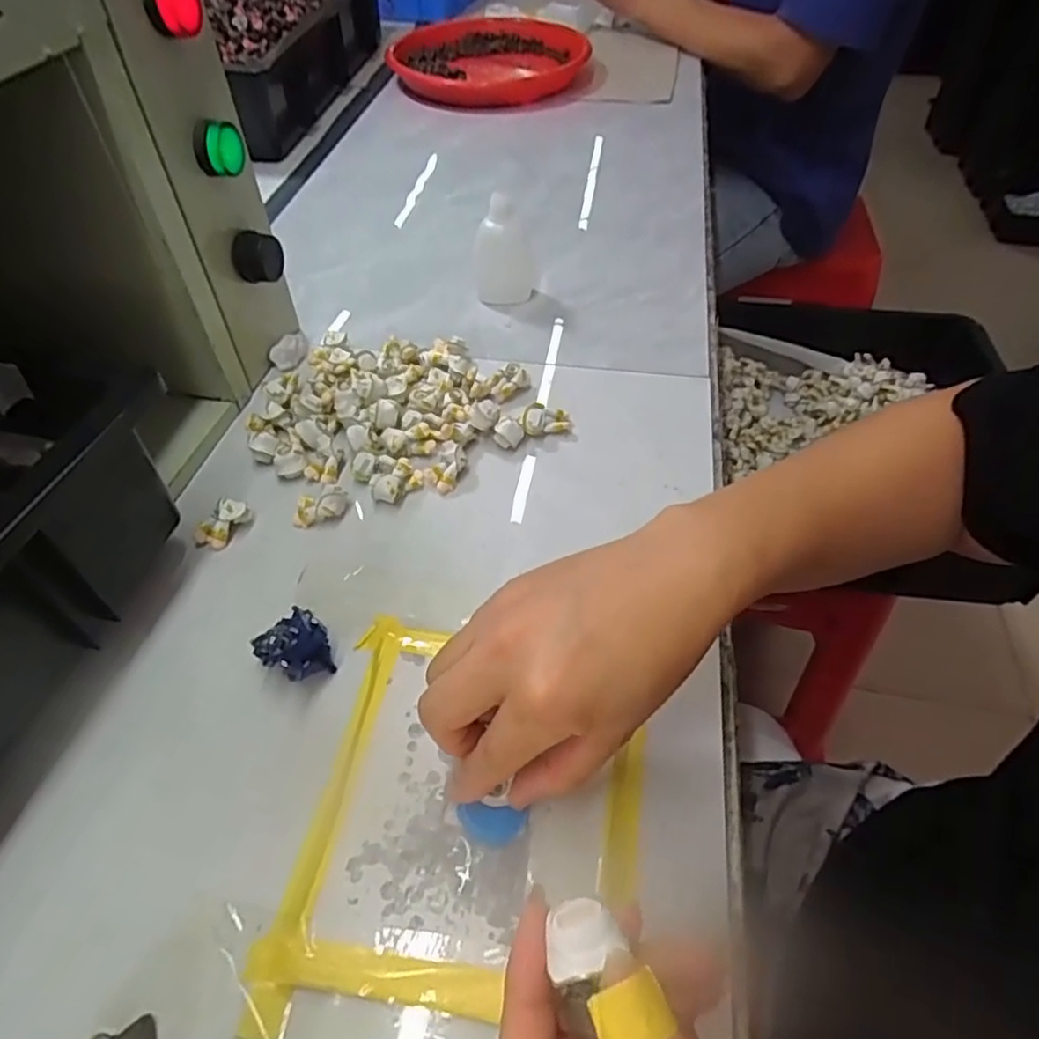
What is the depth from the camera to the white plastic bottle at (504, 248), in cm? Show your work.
Edges: (496, 191), (508, 306)
Physical size across the view ≈ 8.8 cm
Size in the image = √((508 − 496)² + (306 − 191)²) = 116 px
Focal length ≈ 670 px
Depth = focal length × physical size ÷ size in the image = 670 × 8.8 ÷ 116 = 50.8 cm
